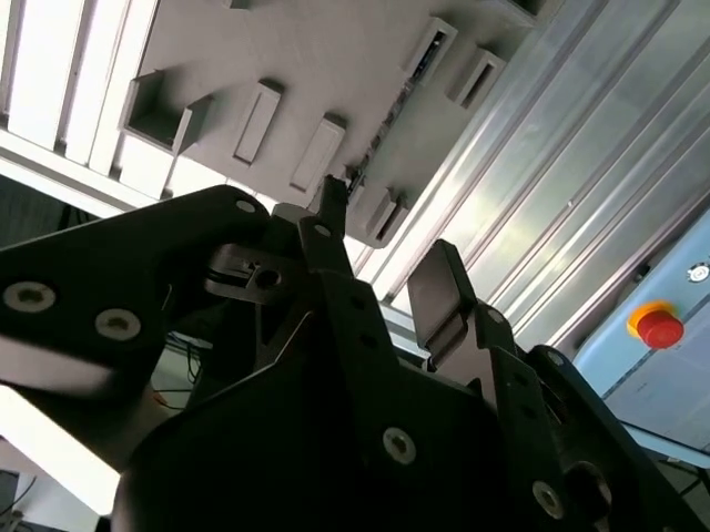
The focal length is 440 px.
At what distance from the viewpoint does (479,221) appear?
346 millimetres

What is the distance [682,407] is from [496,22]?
0.380 metres

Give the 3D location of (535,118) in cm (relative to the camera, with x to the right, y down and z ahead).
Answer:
(12.7, -10.2, 30.6)

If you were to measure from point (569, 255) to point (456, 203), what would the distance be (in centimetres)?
10.9

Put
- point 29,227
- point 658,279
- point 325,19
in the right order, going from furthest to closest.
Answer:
point 29,227 → point 658,279 → point 325,19

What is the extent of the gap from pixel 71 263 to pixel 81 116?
0.970 feet

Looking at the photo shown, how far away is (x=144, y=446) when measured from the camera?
5.6cm

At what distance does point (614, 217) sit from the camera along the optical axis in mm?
343

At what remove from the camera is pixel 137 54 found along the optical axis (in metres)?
0.285

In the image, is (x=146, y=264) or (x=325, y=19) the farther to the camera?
(x=325, y=19)

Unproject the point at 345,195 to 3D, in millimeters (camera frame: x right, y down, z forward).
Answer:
(-3, -22, 144)

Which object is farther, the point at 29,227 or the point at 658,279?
the point at 29,227

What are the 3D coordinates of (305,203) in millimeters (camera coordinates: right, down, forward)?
(-36, -45, 331)

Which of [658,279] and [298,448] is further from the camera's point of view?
[658,279]

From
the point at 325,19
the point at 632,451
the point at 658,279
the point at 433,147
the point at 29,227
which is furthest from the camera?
the point at 29,227

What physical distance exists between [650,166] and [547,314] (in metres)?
0.143

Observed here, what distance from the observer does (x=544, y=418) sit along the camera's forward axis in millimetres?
86

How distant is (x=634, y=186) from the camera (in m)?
0.330

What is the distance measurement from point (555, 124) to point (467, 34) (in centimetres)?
9.1

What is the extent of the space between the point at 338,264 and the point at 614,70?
0.938 feet

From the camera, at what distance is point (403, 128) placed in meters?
0.302

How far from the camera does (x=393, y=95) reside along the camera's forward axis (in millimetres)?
292

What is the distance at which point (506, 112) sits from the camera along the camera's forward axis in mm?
303
